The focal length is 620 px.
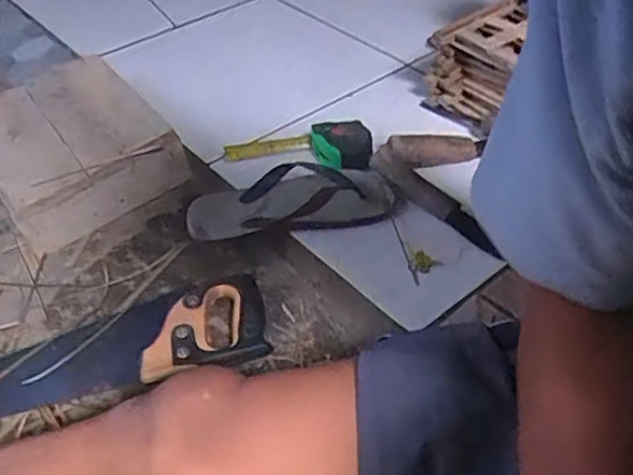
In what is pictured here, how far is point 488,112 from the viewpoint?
85.7 centimetres

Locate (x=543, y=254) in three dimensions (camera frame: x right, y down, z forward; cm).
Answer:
(12.1, 0.9, 33.1)

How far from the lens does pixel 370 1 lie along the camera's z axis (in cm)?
138.2

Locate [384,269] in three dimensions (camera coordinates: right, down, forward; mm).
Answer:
(78, 37, 713)

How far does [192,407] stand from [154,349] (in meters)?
0.20

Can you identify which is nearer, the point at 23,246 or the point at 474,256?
the point at 474,256

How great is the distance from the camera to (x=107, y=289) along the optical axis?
2.511ft

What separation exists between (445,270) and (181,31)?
71.9cm

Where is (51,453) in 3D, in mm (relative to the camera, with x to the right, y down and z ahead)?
(-210, 172, 498)

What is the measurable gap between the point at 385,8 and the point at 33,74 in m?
0.76

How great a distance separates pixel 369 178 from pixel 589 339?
1.517 feet

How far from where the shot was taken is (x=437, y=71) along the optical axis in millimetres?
896

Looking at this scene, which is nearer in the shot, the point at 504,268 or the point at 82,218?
the point at 504,268

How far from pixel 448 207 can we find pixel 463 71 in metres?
0.23

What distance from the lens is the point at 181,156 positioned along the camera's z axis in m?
0.86

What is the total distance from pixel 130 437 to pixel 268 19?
2.966ft

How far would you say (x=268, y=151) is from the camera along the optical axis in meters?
0.87

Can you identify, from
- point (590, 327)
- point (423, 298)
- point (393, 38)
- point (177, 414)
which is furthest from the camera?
point (393, 38)

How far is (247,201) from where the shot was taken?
79.4 centimetres

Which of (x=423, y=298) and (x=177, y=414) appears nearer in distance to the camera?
(x=177, y=414)

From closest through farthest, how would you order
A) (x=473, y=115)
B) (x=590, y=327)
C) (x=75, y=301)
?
(x=590, y=327), (x=75, y=301), (x=473, y=115)

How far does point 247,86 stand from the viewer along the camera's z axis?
1.16 metres

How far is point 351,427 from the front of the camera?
470 millimetres
